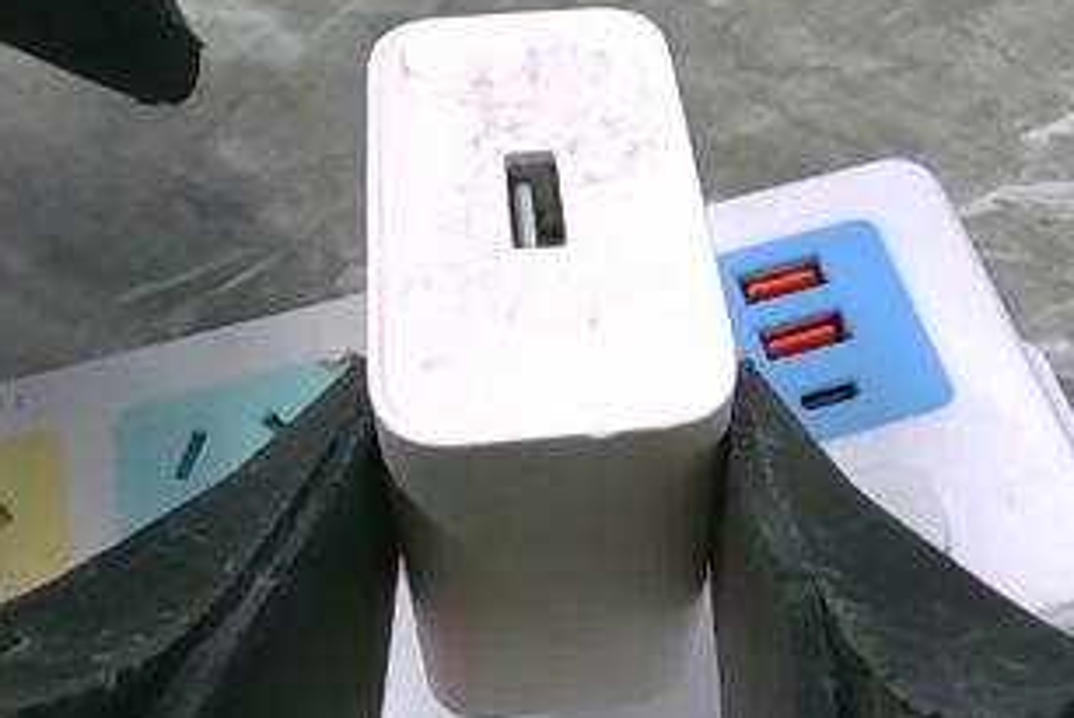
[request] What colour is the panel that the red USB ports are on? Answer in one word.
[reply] Blue
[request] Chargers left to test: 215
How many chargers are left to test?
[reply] There are 215 chargers left to test.
[request] What would a ruler say the white charger plug at pixel (543, 323) is, lengthwise, in centimetres?
[reply] 7.7 cm
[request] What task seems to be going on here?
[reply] The gripper seems to be plugging a charger into a power strip or unplugging it.
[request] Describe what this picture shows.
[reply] A dark gripper holds a white charger with a USB port over a white power strip with coloured panels, on a grey marbled surface.
